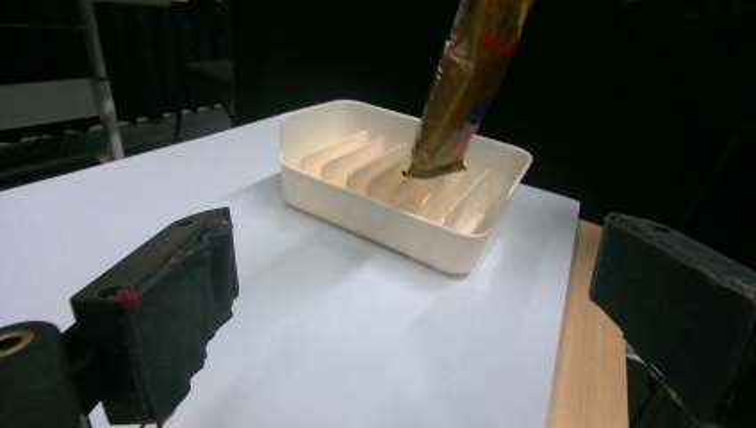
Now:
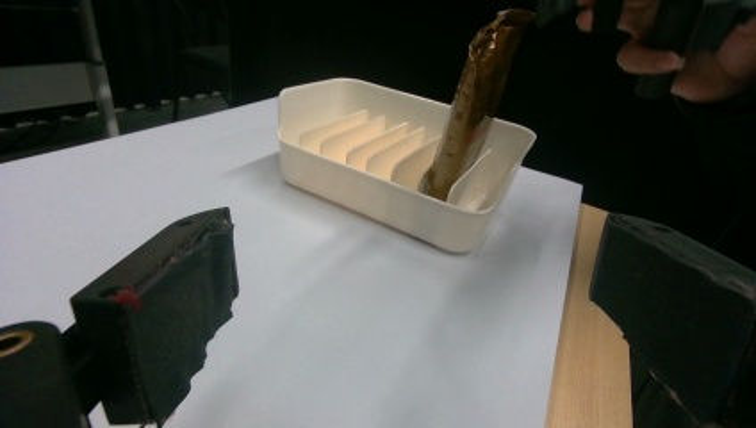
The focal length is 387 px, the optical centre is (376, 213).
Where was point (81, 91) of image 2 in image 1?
[85, 106]
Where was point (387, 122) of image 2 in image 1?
[386, 143]
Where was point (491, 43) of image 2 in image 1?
moved
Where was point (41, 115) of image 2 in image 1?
[46, 129]
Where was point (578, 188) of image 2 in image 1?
[576, 204]
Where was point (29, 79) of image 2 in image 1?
[35, 95]
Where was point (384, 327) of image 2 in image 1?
[383, 350]
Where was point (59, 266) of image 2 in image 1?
[69, 292]
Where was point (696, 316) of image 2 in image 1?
on the gripper
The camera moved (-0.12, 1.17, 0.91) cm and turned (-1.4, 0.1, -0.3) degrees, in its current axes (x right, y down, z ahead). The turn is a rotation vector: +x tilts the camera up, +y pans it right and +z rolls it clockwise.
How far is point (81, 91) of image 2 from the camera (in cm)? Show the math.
Match in image 1: (85, 106)
Lens distortion: small
Without the rotation = (85, 106) rotated by (1.4, -0.1, 0.3) degrees = (82, 94)
Shift in y = 94 − 91 = 3 px, too small to triangulate
Depth by eye ≈ 147.1 cm
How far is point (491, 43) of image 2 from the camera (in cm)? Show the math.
Match in image 1: it moved, so can't triangulate
Depth by eye ≈ 27.4 cm
